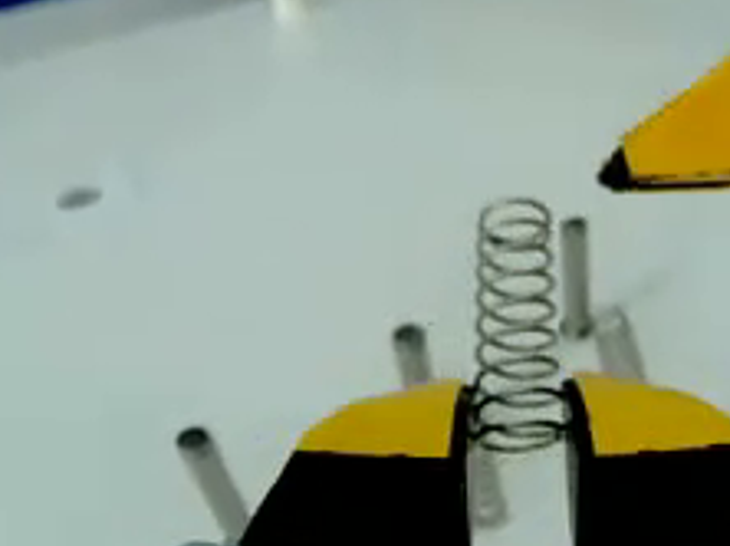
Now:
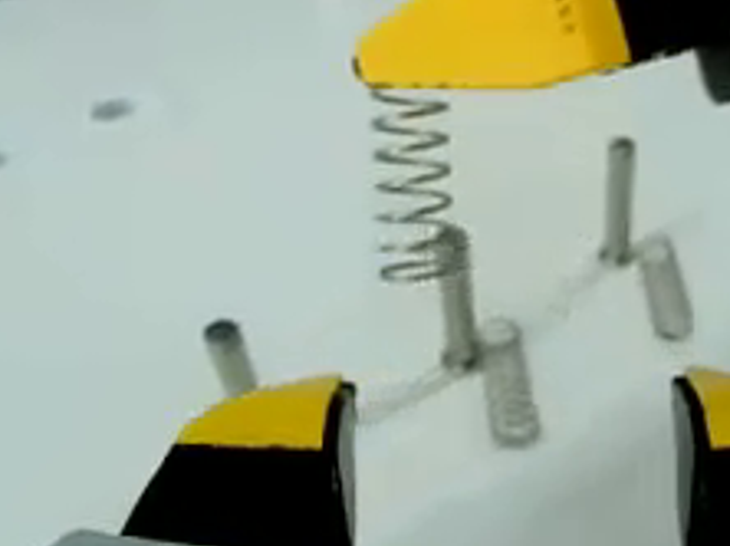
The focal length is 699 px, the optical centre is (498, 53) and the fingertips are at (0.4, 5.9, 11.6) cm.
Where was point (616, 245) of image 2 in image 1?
[576, 319]
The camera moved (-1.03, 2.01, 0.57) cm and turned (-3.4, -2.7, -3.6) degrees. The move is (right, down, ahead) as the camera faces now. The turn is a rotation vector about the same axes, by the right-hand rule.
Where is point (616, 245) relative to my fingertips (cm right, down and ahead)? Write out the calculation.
Same point in image 1: (576, 319)
Lens distortion: too large to triangulate
Depth ≈ 29.2 cm
Right of the camera ≈ 5.1 cm
Down from the camera ≈ 8.3 cm
Offset = (right, down, depth) − fingertips = (5.1, 8.3, 29.2) − (0.4, 5.9, 11.6) = (4.7, 2.4, 17.6) cm
Would the fingertips close on that exact spot? no
